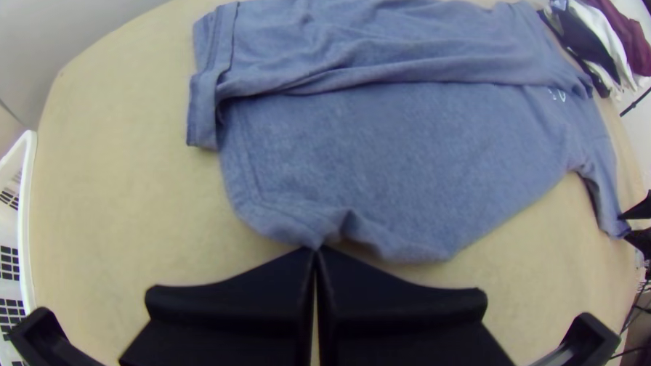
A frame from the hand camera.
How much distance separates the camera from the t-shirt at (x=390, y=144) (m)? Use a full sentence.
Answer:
The t-shirt at (x=390, y=144) appears at a camera distance of 0.173 m.
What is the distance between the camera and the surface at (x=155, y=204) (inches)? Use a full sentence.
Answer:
The camera is separated from the surface at (x=155, y=204) by 5.9 in.
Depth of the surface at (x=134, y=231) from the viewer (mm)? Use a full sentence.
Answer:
In this image, the depth of the surface at (x=134, y=231) is roughly 143 mm.
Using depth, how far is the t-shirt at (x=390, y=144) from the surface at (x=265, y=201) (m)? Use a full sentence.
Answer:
In the real scene, the t-shirt at (x=390, y=144) and the surface at (x=265, y=201) are separated by 0.094 m, point to point.
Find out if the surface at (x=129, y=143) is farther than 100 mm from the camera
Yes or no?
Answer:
yes
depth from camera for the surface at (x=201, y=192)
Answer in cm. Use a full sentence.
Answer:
The surface at (x=201, y=192) appears at a camera distance of 15.6 cm.
